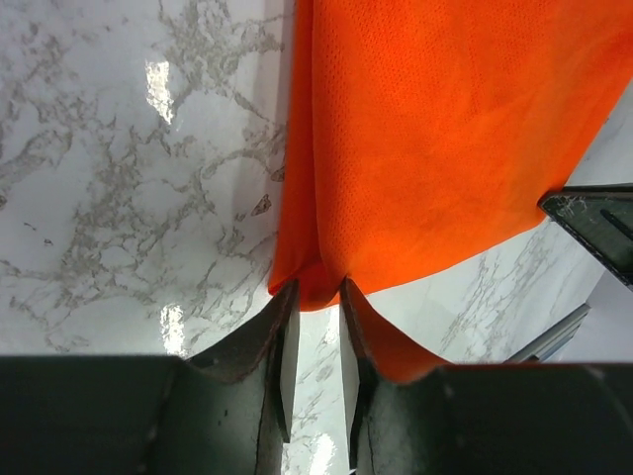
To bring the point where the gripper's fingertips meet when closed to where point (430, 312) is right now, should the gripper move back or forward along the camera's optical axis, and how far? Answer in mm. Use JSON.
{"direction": "forward", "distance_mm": 124}

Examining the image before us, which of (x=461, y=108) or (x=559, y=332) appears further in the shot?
(x=559, y=332)

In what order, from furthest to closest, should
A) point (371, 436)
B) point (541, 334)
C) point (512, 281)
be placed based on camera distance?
point (541, 334) > point (512, 281) > point (371, 436)

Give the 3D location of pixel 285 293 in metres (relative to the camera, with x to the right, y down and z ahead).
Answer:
(-0.012, 0.017, 0.125)

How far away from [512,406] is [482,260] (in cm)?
27.2

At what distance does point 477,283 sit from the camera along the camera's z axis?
0.30 m

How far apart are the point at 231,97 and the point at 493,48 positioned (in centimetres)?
10.2

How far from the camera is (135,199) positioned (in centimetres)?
10.9

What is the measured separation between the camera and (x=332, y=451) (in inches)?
11.53

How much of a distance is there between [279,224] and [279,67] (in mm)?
55

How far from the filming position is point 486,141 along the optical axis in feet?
0.56

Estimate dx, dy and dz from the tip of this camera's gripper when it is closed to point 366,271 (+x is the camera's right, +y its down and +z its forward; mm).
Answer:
(20, -5, 14)

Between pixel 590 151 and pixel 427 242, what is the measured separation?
8.91 inches

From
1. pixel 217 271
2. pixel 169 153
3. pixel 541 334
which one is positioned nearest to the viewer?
pixel 169 153

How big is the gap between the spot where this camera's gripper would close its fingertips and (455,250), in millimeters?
93

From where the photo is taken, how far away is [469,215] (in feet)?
0.64

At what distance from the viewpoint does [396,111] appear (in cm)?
13.2

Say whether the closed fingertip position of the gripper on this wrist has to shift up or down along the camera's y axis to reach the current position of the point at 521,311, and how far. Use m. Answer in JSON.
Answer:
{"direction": "down", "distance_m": 0.061}

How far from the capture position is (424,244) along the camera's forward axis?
0.596 feet

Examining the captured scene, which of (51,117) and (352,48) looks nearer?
(51,117)

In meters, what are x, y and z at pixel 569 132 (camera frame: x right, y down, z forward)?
(0.143, -0.062, 0.222)

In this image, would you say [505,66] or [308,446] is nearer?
[505,66]

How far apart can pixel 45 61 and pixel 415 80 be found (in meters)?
0.10

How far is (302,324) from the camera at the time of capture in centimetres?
18.7

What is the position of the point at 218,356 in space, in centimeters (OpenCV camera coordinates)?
(-2.1, 2.3, 7.6)

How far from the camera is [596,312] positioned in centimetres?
70.7

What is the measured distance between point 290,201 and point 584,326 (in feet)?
2.63
